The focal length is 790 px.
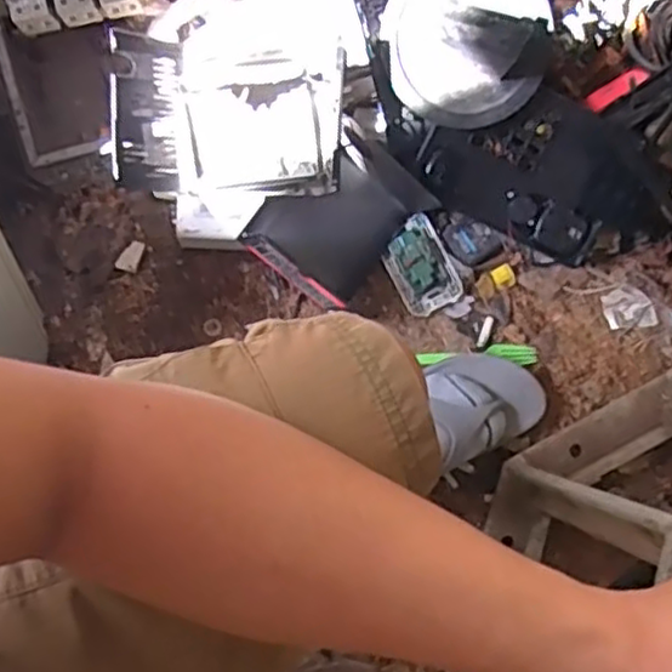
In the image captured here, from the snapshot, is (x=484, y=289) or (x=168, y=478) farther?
(x=484, y=289)

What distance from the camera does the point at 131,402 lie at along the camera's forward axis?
11.57 inches

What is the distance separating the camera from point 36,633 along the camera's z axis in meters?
0.35

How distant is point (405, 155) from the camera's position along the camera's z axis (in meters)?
0.85

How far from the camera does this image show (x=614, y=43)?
847 millimetres

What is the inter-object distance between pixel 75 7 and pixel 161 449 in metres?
0.65

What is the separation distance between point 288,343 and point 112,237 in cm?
58.2

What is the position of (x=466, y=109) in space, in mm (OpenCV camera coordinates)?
(131, -228, 797)

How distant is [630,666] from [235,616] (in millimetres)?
144

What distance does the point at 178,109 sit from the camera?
2.651ft

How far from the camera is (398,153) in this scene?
2.793ft

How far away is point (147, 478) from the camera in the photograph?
0.28 meters

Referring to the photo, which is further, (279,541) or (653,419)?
(653,419)

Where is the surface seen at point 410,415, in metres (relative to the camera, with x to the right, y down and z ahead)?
(0.034, 0.036, 0.361)

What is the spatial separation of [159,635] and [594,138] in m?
0.65

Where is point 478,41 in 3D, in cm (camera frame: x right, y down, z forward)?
(12.6, -26.1, 70.1)

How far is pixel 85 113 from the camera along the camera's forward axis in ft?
2.94

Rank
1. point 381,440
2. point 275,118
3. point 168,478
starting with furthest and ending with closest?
point 275,118, point 381,440, point 168,478

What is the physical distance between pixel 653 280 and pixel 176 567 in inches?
28.21

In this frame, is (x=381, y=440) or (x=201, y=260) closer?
(x=381, y=440)

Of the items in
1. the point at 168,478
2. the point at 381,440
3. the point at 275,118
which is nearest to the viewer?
the point at 168,478

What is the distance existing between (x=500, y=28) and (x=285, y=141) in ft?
0.82

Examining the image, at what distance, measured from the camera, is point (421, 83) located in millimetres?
792
